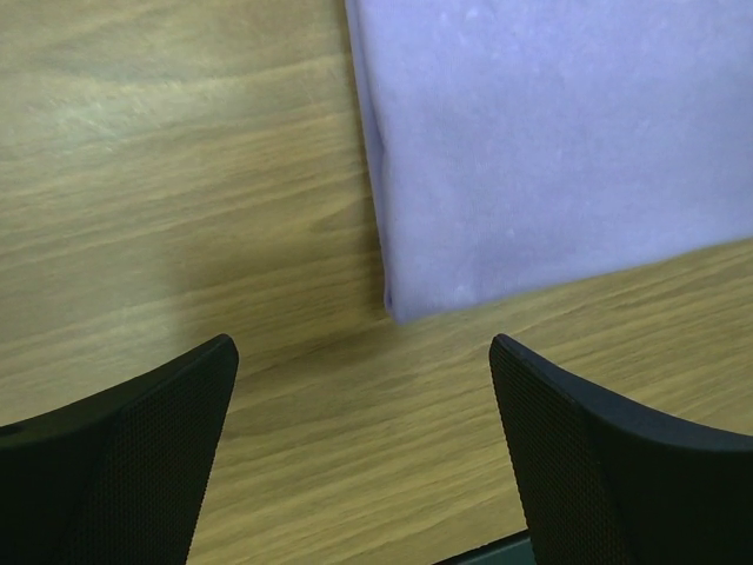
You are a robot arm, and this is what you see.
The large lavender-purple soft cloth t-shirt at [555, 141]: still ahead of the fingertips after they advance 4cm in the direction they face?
yes
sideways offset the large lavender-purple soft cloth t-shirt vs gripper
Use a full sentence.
Centering the tool tip on the large lavender-purple soft cloth t-shirt calls for a sideways translation of 7.3cm right.
